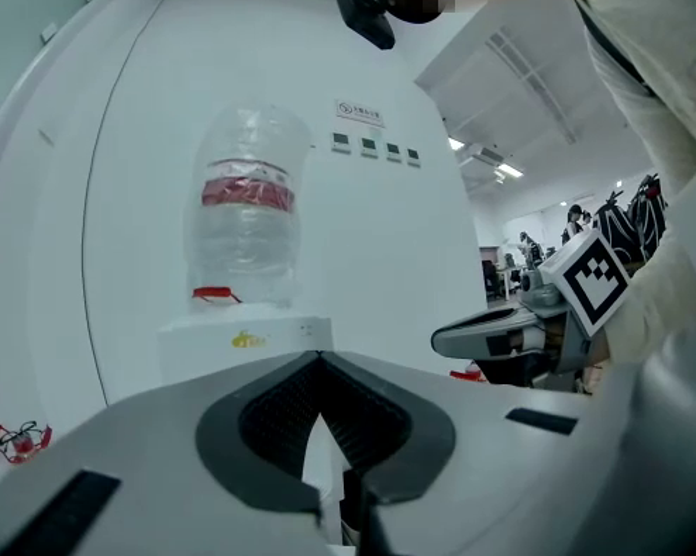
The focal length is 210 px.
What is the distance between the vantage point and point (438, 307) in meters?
0.93

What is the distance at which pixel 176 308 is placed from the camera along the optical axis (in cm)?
50.1

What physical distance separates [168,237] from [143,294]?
0.613 ft

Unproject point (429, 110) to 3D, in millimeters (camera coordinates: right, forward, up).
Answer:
(533, 1041, 1017)

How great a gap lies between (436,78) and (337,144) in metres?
1.11

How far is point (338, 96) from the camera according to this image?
0.77 metres

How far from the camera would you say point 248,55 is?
0.58 m

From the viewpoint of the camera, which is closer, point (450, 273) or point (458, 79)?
point (450, 273)

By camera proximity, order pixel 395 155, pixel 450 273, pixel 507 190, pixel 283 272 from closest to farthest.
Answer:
pixel 283 272
pixel 395 155
pixel 450 273
pixel 507 190

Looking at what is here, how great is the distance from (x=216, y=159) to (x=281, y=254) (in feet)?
0.83

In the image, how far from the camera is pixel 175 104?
18.37 inches

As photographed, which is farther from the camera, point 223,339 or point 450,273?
point 450,273

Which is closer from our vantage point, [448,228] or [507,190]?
[448,228]

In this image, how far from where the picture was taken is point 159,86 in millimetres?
425

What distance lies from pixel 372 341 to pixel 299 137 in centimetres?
69.6

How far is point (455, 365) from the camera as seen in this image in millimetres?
974

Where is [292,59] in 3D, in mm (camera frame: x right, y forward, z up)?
(-244, 670, 1031)

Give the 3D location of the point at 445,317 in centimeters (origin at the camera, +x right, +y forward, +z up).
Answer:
(44.8, 94.8, -18.7)

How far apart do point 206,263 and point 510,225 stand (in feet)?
24.78

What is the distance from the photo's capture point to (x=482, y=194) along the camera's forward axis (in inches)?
205.09

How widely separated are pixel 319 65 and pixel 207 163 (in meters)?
0.90

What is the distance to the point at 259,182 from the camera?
1.241 ft

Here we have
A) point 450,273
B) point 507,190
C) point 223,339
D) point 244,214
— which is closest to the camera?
point 223,339
